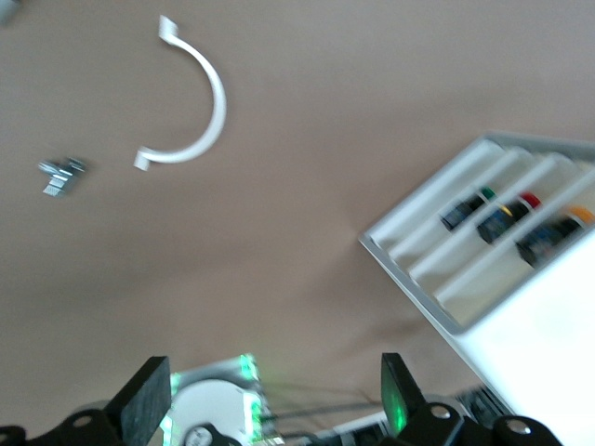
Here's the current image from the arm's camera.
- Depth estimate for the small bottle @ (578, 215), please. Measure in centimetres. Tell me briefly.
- Approximately 40.2 cm.
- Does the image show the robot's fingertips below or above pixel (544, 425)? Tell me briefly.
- In the image, the robot's fingertips are above pixel (544, 425).
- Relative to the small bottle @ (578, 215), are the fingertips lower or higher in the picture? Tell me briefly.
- The fingertips are lower in the picture.
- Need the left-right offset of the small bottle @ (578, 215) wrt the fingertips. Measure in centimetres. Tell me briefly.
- 32.3 cm right or so.
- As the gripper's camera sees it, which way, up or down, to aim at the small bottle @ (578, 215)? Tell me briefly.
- Up.
